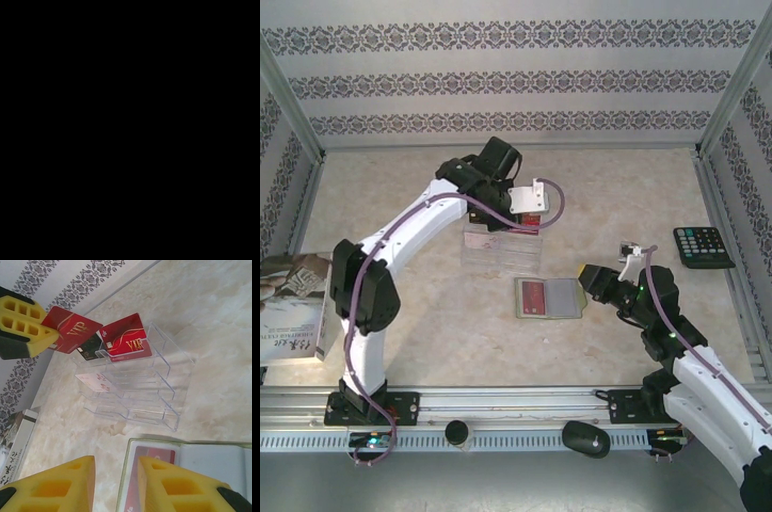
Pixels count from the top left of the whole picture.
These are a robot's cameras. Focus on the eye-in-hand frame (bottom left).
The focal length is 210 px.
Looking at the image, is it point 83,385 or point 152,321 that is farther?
point 83,385

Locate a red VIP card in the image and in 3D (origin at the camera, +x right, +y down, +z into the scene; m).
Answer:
(71, 328), at (-0.058, -0.060, 0.216)

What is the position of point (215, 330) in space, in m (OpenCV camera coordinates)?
(0.125, -0.079, 0.297)

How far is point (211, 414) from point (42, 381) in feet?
2.239

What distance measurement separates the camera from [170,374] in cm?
32.0

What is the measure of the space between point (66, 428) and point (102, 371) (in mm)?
217

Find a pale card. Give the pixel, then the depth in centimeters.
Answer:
[97,381], 35.7 centimeters

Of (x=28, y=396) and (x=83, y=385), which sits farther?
(x=28, y=396)

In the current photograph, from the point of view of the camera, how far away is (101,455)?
35.0cm

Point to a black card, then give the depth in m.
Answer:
(88, 351), 0.363 m

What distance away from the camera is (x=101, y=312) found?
0.653 m

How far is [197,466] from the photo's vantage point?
0.219m

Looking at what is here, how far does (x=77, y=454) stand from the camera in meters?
0.402

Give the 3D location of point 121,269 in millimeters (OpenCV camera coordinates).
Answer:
(-15, -341, 605)

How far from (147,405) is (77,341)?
0.149m

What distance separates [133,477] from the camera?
25.7cm

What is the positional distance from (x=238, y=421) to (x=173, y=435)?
0.260ft

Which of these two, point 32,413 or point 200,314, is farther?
point 32,413

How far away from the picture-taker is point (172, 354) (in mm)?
337

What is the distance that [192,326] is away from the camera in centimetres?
33.4
